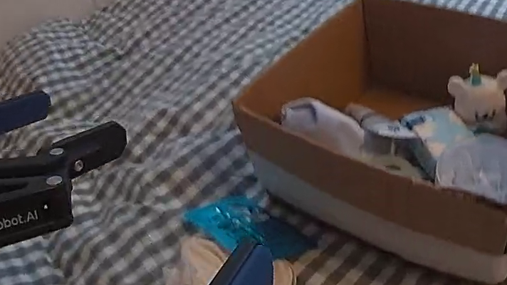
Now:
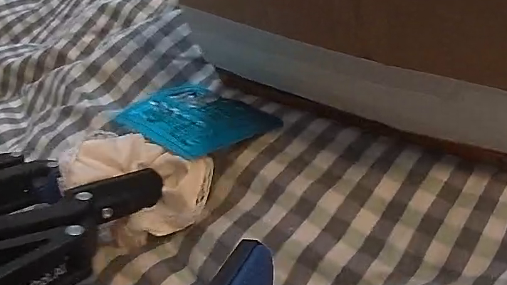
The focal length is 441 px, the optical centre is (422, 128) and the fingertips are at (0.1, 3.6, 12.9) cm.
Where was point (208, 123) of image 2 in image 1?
[265, 238]
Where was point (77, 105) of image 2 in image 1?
[153, 207]
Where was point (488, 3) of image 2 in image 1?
[469, 209]
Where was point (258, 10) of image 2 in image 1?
[307, 171]
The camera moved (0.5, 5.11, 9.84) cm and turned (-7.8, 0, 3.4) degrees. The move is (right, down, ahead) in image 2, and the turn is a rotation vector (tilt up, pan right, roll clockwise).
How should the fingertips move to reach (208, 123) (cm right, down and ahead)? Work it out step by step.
Same point in image 1: (265, 238)
Lens distortion: too large to triangulate
Depth ≈ 21.5 cm
Right of the camera ≈ -11.4 cm
Down from the camera ≈ -0.3 cm
Offset = (right, down, depth) - fingertips = (-11.4, -0.3, 21.5) - (0.1, 3.6, 12.9) = (-11.5, -3.9, 8.6) cm
Between the fingers? no
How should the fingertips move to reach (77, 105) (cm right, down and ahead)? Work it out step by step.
Same point in image 1: (153, 207)
Lens distortion: too large to triangulate
Depth ≈ 22.1 cm
Right of the camera ≈ -22.5 cm
Down from the camera ≈ -1.5 cm
Offset = (right, down, depth) - fingertips = (-22.5, -1.5, 22.1) - (0.1, 3.6, 12.9) = (-22.6, -5.1, 9.2) cm
Between the fingers? no
